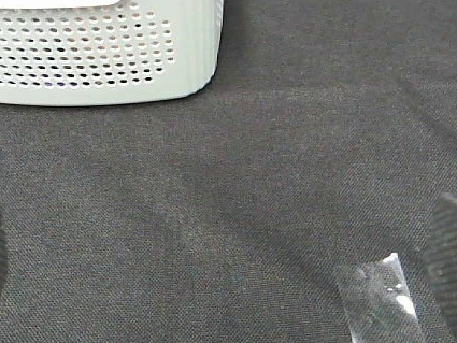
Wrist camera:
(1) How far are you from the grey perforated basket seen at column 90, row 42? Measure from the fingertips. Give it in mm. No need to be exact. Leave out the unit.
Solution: 304
